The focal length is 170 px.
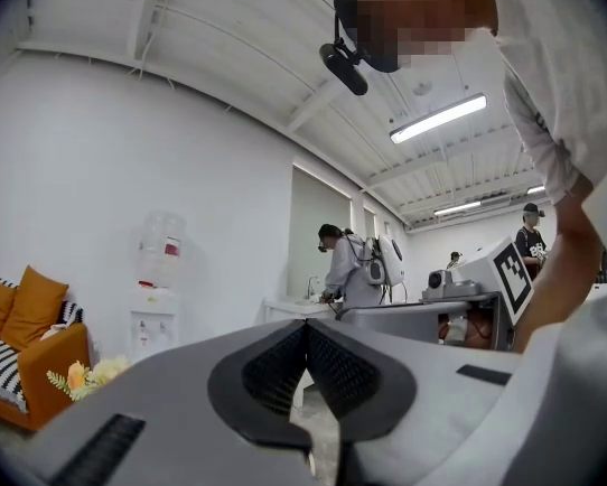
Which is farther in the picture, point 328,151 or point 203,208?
point 328,151

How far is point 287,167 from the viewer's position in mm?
2039

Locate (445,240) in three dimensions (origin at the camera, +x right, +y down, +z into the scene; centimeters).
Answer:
(413.3, -3.5, 409.5)

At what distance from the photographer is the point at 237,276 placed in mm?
1437

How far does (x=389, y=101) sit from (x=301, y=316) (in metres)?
2.484

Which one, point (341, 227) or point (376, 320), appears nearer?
point (376, 320)

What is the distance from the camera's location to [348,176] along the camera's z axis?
2681 millimetres

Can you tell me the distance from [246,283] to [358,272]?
0.978m

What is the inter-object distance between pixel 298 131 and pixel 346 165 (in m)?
1.039

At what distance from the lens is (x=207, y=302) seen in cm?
122.2

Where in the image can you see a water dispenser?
(158,282)

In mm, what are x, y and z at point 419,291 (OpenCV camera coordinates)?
(3399, 1472, 4345)

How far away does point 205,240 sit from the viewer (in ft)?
4.234

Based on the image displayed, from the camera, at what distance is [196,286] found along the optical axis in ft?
3.898

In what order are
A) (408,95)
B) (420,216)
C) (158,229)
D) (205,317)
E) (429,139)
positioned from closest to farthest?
1. (158,229)
2. (205,317)
3. (408,95)
4. (429,139)
5. (420,216)

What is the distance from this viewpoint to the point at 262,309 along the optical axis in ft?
5.034

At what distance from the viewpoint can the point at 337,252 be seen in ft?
4.501

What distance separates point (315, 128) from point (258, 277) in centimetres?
205.9
